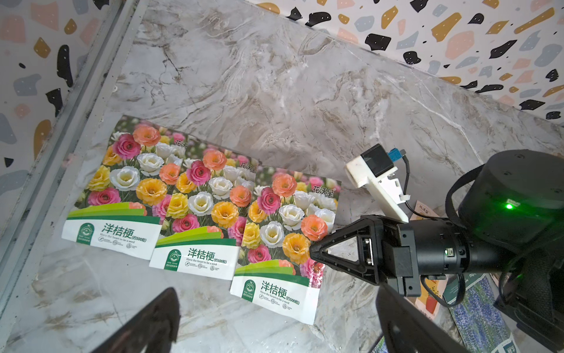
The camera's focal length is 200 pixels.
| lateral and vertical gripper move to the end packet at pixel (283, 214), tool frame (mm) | 7 right, 72 down |
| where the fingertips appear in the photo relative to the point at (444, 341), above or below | above |
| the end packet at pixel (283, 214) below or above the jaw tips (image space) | above |
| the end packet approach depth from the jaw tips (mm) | 166 |
